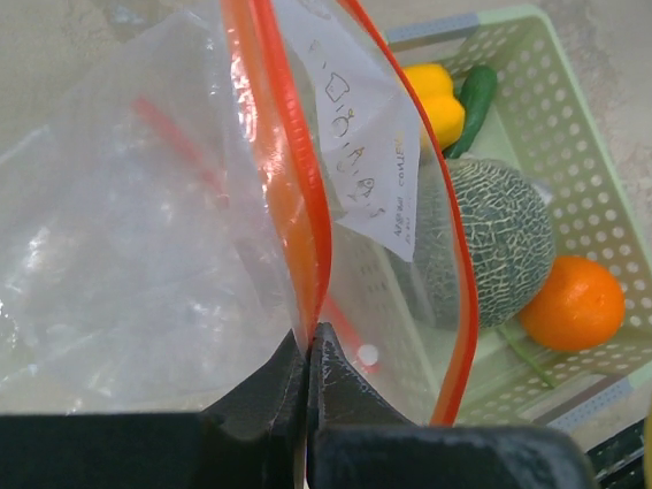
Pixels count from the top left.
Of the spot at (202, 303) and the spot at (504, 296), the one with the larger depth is the spot at (202, 303).
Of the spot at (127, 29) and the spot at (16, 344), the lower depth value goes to the spot at (16, 344).
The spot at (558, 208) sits 0.393 meters from the camera.
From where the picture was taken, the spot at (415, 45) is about 0.321 meters away.
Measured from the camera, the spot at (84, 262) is 0.305 meters away.
